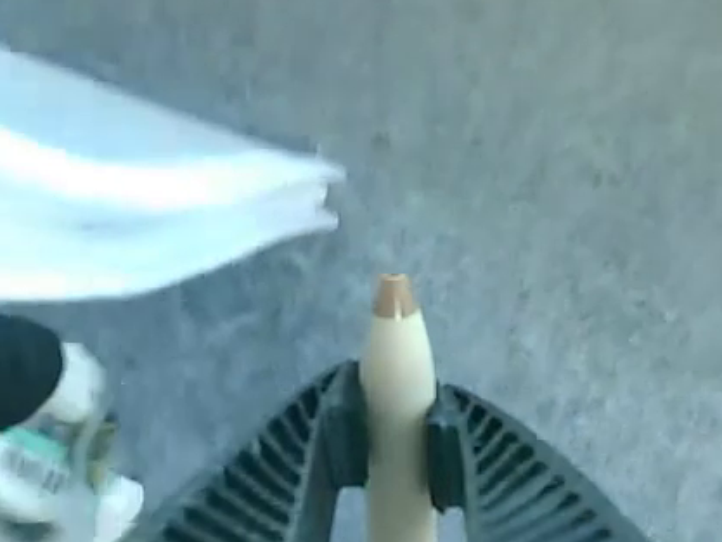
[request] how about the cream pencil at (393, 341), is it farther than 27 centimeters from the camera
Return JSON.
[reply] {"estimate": false}
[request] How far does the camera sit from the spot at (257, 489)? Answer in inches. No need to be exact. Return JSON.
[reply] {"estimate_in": 4}
